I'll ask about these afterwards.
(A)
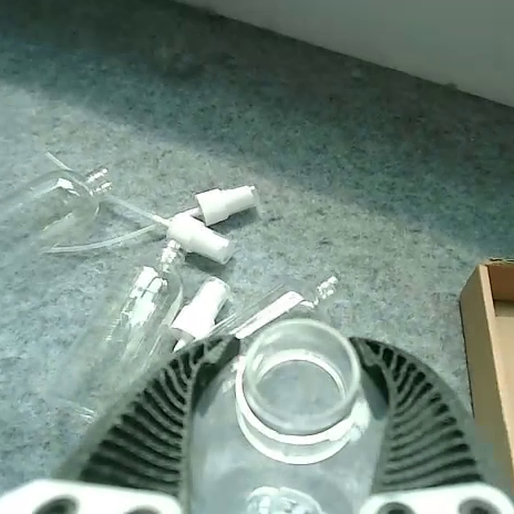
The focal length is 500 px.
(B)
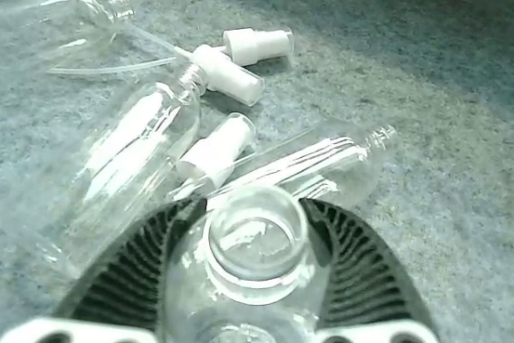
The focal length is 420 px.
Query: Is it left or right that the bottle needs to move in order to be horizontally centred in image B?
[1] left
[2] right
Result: 2
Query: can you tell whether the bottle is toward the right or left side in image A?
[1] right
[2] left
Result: 2
